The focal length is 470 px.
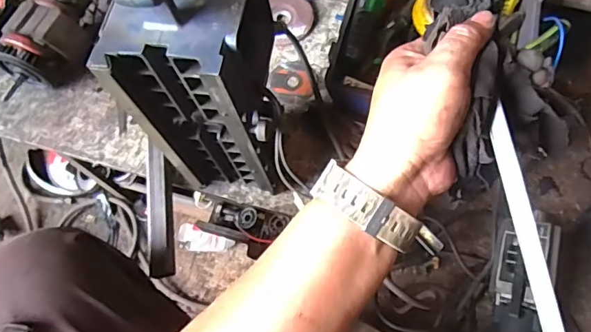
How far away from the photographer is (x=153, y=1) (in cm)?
32.1

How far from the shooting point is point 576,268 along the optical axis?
758 millimetres

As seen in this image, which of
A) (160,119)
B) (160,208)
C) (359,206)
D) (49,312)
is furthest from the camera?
(160,208)

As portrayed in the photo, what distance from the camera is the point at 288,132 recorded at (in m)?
0.618

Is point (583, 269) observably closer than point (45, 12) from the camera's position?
No

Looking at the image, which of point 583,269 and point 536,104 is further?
point 583,269

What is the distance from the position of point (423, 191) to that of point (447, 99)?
0.205 ft

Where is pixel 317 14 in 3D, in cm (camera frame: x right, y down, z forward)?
(3.3, -22.3, 68.1)

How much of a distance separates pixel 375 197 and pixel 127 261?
9.84 inches

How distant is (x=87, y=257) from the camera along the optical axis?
39.8 centimetres

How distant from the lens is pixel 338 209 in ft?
0.948

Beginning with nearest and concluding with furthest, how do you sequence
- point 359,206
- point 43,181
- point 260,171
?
1. point 359,206
2. point 260,171
3. point 43,181

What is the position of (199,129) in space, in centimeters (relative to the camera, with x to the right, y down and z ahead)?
(-9.4, -3.8, 48.5)

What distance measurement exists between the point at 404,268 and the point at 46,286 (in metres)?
0.578

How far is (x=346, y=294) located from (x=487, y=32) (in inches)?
7.48

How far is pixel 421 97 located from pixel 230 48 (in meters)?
0.154

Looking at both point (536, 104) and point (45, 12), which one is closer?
point (536, 104)

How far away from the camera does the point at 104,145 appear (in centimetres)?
63.8

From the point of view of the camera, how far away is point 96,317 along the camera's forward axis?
1.254 feet

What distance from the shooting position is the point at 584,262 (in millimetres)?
756

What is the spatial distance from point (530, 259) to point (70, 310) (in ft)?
1.066

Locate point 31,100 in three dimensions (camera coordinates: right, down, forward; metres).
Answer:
(-0.352, -0.090, 0.671)

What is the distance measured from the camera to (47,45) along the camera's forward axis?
2.047 feet
